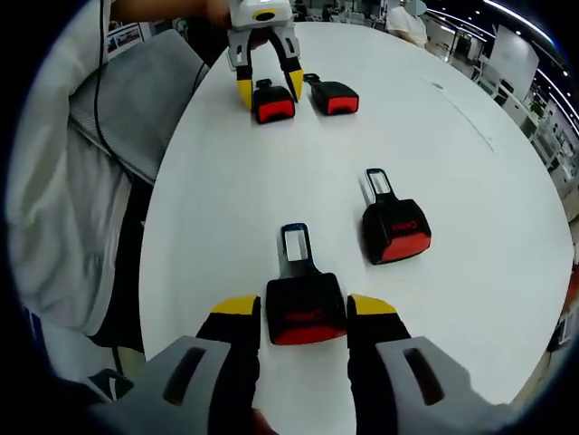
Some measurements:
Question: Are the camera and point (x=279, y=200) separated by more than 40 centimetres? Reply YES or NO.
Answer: NO

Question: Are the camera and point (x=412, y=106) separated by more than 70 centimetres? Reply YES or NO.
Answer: NO

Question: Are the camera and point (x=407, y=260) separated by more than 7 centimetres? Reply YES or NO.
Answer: YES

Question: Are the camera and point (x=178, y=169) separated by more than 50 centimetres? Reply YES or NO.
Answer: NO

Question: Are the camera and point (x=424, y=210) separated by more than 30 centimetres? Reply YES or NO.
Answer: NO

